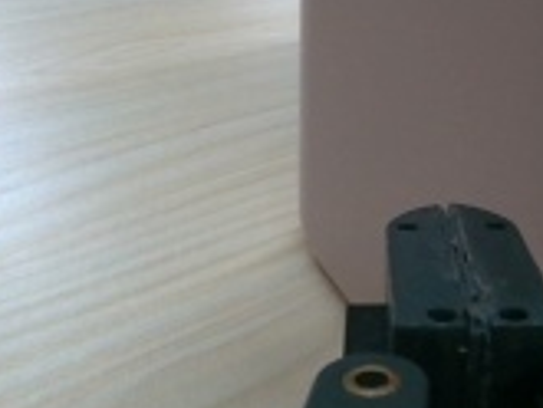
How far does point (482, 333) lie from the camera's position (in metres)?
0.08

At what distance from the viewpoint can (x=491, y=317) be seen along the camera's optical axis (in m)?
0.08

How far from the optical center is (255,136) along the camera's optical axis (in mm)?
274

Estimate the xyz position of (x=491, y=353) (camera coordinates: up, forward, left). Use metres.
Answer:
(-0.016, 0.076, -0.024)

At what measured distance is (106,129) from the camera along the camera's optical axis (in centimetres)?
27.3

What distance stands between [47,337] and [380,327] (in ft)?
0.43

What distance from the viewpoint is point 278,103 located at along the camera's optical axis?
29.3cm

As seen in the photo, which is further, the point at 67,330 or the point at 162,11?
the point at 162,11

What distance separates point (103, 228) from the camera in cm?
23.2

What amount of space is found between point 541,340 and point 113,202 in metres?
0.18

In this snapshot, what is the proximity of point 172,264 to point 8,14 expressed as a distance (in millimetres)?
186

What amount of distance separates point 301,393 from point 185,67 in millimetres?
173

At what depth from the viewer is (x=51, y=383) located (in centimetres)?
18.6

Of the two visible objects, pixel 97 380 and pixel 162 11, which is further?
pixel 162 11

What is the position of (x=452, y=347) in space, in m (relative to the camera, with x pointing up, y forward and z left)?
(-0.016, 0.077, -0.020)

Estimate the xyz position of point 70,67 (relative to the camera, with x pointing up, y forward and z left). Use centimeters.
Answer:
(5.6, 31.0, 8.0)

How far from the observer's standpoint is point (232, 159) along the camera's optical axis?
262 millimetres

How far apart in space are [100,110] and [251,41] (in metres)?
0.09

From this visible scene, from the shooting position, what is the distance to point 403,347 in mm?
78

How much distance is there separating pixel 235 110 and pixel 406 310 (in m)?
0.21
